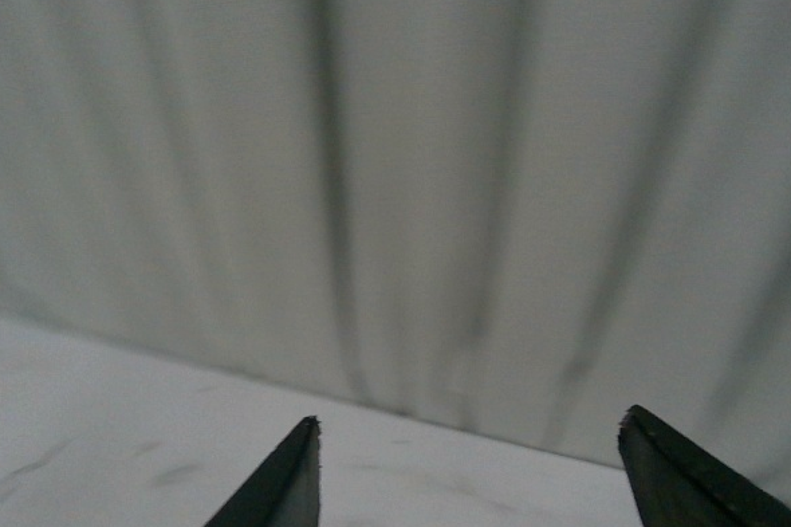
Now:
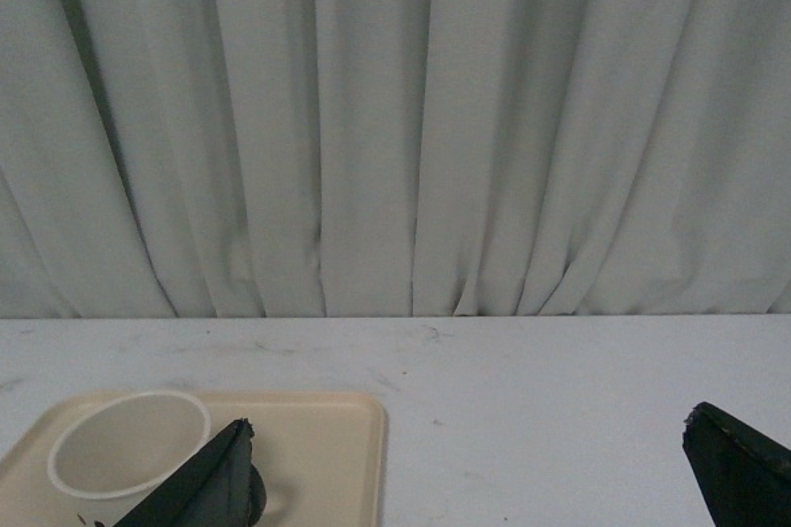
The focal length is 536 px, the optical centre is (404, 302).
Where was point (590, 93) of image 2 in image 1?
out of view
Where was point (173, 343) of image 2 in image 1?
[359, 450]
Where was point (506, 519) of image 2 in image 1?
out of view
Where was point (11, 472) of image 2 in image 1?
out of view
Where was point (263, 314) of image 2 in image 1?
[471, 431]
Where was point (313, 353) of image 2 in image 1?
[534, 523]
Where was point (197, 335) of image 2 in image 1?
[389, 445]
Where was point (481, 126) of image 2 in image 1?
out of view
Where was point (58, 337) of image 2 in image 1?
[237, 400]
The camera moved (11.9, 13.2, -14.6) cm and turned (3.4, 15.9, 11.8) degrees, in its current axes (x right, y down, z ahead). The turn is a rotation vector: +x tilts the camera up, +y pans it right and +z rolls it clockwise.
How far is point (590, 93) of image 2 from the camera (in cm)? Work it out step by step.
Same point in image 1: out of view, so can't triangulate
Estimated depth ≈ 45.8 cm
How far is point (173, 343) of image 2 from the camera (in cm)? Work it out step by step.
Same point in image 1: (359, 450)
Lens distortion: small
Corrected for the turn = (359, 450) rotated by (-3.4, -15.9, -11.8) degrees = (238, 517)
Parallax in y = 517 − 343 = 174 px
Pixels from centre = 517 − 302 = 215 px
Depth = (focal length × move down − pixels from centre × move ahead) ÷ parallax = (536 × 13.2 − 215 × (-14.6)) ÷ 174 = (7075.2 − (-3139)) ÷ 174 = 10214.2 ÷ 174 = 58.7 cm
